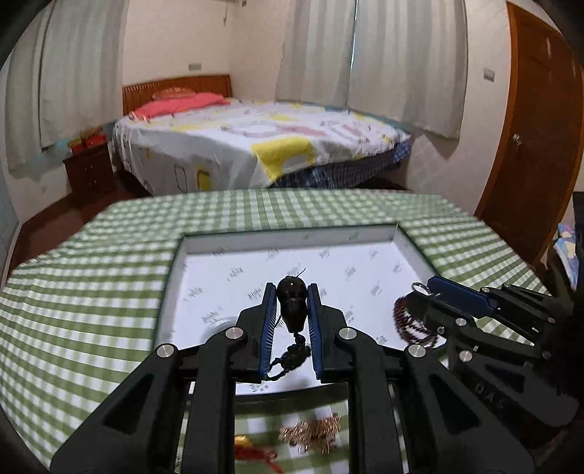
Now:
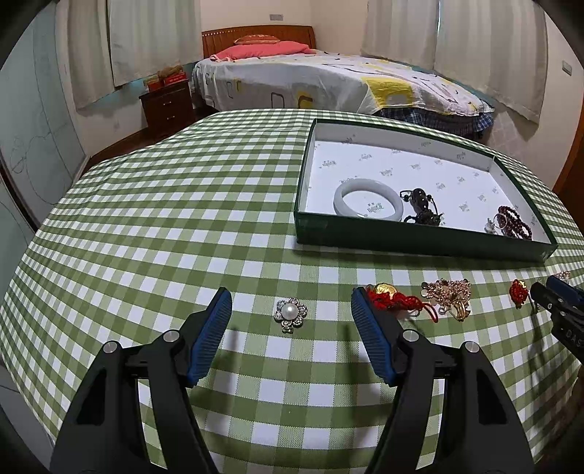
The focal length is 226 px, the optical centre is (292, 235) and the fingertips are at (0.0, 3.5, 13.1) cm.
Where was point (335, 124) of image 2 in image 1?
[203, 237]
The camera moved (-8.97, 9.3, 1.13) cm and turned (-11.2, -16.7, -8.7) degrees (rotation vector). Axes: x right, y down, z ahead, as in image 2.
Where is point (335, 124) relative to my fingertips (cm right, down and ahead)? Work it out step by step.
In image 1: (203, 237)
Lens distortion: too large to triangulate
Depth by eye ~ 29.4 cm
Right of the camera ~ 6.2 cm
Down from the camera ~ -16.1 cm
Offset = (right, down, depth) - fingertips = (6.2, -16.1, 29.4) - (0.0, 3.5, 13.1) = (6.2, -19.6, 16.3) cm
Between the fingers? no
